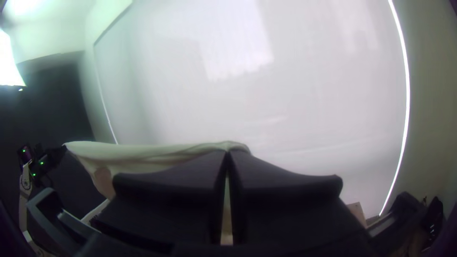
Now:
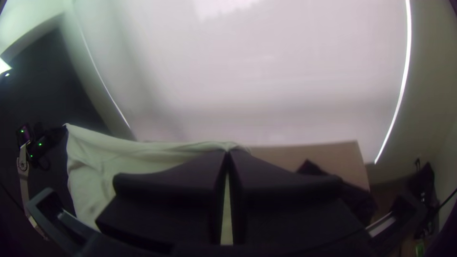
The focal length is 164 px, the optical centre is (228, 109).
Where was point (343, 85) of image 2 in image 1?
[343, 152]
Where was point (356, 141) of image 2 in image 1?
[358, 203]
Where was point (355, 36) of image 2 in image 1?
[354, 105]
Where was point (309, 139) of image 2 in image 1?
hidden
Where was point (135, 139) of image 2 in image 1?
hidden
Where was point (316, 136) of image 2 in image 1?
hidden
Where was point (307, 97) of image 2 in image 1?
[309, 167]
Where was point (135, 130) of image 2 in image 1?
hidden
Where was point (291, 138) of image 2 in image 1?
hidden
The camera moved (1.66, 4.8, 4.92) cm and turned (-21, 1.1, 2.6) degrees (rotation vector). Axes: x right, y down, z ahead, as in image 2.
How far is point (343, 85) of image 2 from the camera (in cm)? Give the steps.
Same point in image 1: (343, 152)
Lens distortion: too large to triangulate
Estimated depth ≈ 54.0 cm
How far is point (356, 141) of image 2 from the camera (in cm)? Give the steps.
Same point in image 1: (358, 203)
Lens distortion: too large to triangulate
Estimated depth ≈ 53.2 cm
